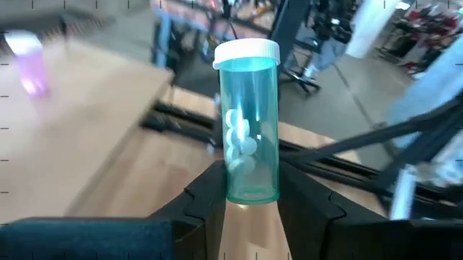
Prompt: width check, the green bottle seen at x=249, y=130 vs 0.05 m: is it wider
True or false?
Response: false

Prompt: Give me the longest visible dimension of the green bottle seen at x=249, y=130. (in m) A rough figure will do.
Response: 0.07 m

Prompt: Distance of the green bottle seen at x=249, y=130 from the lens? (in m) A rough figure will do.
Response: 0.10 m

